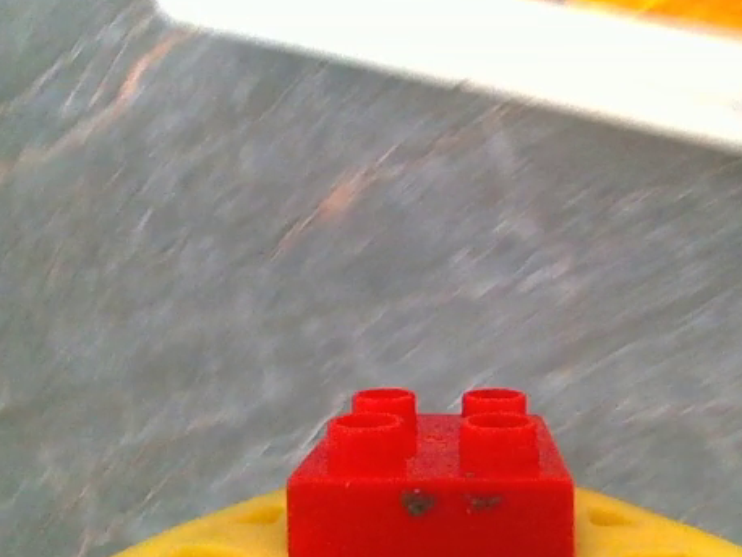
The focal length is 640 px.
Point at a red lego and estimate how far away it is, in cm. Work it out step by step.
Position in the image: (431, 522)
Edges: (289, 532), (572, 532)
Size in pixels = 572 - 289 = 283 px
Physical size: about 3.0 cm
Distance = focal length * physical size / size in pixels = 640 * 3.0 / 283 = 6.8 cm
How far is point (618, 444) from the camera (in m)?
0.194
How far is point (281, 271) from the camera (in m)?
0.232
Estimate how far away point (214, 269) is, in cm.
23.8
